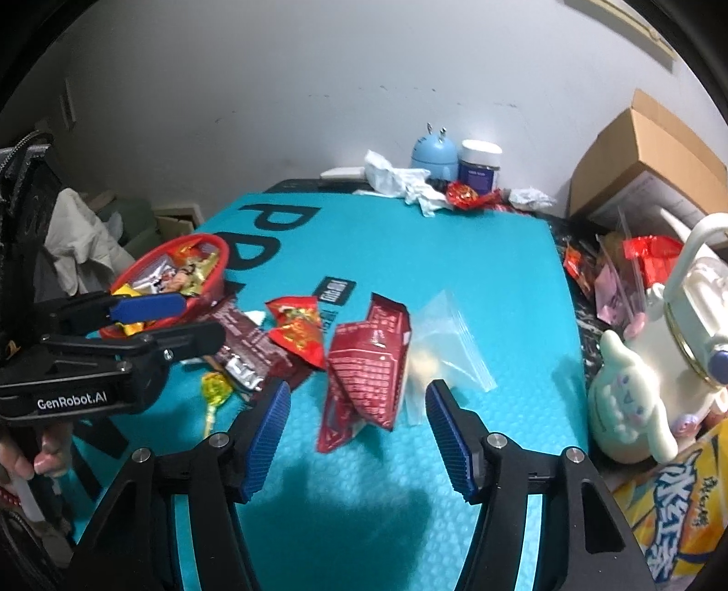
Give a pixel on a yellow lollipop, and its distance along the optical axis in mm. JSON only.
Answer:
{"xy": [216, 389], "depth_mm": 193}

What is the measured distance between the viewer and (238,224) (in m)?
0.439

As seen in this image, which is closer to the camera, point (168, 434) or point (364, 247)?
point (168, 434)

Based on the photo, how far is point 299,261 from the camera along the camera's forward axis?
340 mm

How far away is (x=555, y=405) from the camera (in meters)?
0.167

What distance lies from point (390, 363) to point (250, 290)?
219mm

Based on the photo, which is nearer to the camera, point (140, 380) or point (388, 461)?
point (140, 380)

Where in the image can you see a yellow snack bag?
[679, 506]

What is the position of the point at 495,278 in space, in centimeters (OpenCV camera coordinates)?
(14.3, -1.9, 28.5)

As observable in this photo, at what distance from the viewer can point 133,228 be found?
89.3 cm

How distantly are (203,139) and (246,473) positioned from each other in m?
0.882

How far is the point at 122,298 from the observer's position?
0.137 metres

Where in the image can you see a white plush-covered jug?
[648, 373]

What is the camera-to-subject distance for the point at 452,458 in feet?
0.251

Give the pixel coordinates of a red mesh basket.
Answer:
(217, 254)

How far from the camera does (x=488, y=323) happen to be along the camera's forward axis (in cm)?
24.1

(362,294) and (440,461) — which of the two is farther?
(362,294)

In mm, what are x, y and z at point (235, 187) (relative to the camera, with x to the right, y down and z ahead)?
(-371, -319, 721)

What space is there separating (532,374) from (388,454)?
130mm

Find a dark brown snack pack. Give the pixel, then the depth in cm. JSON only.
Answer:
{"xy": [255, 346], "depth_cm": 20.4}

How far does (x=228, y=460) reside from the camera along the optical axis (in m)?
0.064

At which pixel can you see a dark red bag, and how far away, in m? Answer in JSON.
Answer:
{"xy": [367, 373], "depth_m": 0.146}

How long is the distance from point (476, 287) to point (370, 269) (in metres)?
0.118
